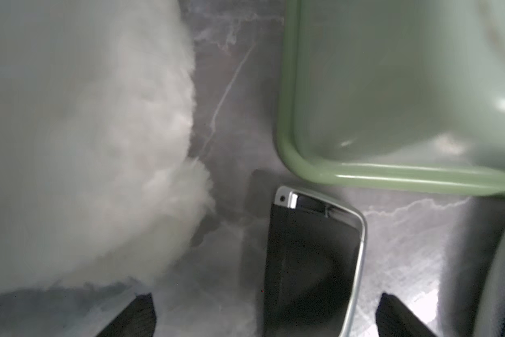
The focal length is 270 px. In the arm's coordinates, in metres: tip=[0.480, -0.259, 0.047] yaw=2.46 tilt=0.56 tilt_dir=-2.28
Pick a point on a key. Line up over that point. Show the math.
Key: pixel (310, 288)
Spot straight below the gripper: (270, 292)
Error right in the picture ≈ 0.016 m
Error up in the picture ≈ 0.001 m
Picture right, in the arm's axes = (cos(yaw), sin(yaw)) = (cos(2.46), sin(2.46)) = (-0.777, 0.630)
Picture up, in the arm's axes = (-sin(yaw), cos(yaw)) = (-0.630, -0.777)
Move = error right × picture right + error up × picture up = 0.016 × (-0.777, 0.630) + 0.001 × (-0.630, -0.777) = (-0.013, 0.009) m
Target = tip + move = (0.480, -0.259) + (-0.013, 0.009) = (0.467, -0.250) m
Length of the move = √((-0.013)² + 0.009²) = 0.016 m
Lined up to begin with (within 0.02 m)? 0.016 < 0.02, so yes
